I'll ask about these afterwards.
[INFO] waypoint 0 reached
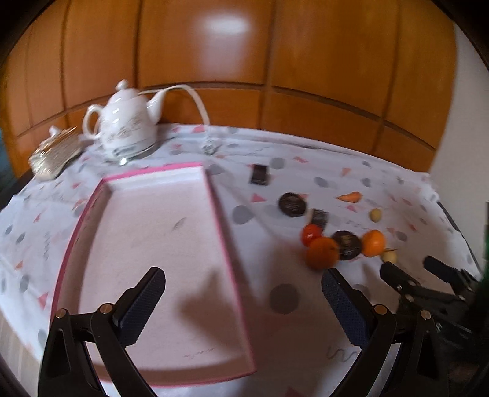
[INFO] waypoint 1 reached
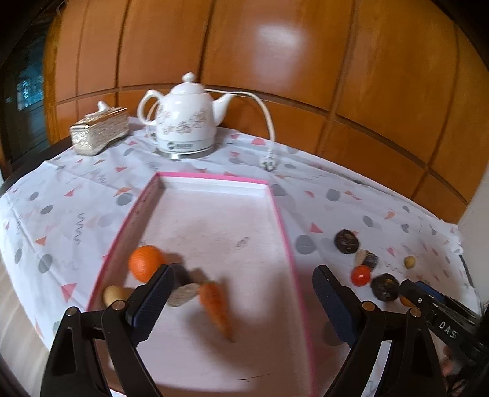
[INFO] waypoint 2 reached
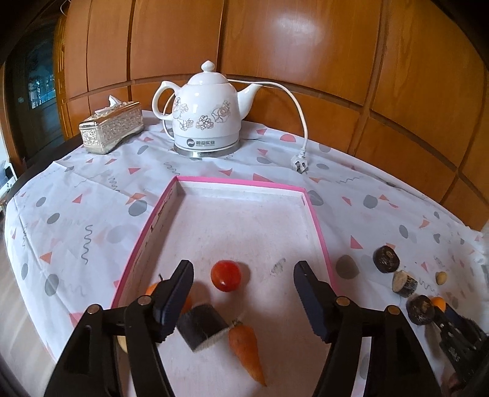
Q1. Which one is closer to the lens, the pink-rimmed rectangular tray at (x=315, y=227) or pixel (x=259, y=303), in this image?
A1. pixel (x=259, y=303)

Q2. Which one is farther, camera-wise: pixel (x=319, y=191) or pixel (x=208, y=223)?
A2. pixel (x=319, y=191)

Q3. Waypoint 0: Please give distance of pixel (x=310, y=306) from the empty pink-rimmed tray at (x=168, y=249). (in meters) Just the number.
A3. 0.167

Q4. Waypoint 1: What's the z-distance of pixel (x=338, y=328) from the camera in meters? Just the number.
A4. 0.068

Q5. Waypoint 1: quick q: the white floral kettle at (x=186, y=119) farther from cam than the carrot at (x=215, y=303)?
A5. yes

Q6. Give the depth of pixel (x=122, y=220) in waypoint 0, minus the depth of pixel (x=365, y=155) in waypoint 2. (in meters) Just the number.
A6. -0.170

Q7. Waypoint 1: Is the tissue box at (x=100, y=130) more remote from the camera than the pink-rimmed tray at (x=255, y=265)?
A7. yes

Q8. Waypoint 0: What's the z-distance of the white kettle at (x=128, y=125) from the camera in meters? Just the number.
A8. 0.323

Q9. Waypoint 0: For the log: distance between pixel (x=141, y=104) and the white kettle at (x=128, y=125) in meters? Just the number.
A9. 0.060

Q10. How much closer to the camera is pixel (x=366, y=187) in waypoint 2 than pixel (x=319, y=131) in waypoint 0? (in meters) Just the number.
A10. 0.142

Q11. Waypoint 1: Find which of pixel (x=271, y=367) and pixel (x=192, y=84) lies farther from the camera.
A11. pixel (x=192, y=84)

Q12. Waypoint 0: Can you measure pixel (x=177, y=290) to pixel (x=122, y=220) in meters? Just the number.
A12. 0.142

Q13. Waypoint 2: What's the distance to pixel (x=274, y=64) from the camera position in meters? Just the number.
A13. 0.341

